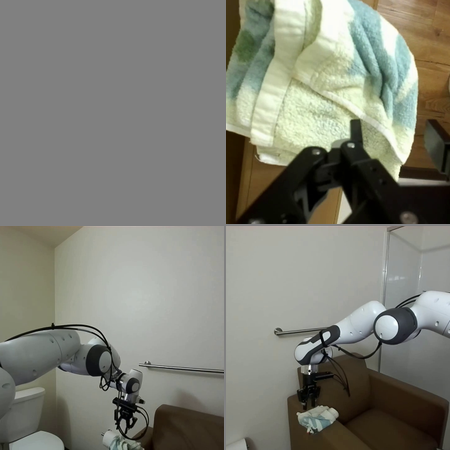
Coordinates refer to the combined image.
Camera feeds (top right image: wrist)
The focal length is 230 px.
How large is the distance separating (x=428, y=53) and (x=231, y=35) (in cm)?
81.1

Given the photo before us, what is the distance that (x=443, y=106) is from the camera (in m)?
1.026

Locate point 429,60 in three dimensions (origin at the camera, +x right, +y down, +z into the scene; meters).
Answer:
(0.400, -0.224, 0.974)

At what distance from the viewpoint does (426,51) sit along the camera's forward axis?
3.164 feet

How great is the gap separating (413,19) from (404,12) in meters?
0.051

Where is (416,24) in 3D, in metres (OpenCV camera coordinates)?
(0.329, -0.364, 0.935)

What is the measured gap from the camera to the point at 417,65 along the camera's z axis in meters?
0.967

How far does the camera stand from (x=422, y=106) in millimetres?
1006

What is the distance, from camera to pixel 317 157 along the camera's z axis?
0.365ft

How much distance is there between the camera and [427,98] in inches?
39.49

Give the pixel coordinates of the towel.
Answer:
(328, 93)

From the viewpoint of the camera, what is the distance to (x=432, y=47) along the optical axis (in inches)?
38.01

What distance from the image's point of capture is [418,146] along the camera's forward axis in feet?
3.398

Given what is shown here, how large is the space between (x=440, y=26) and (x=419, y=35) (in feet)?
0.357
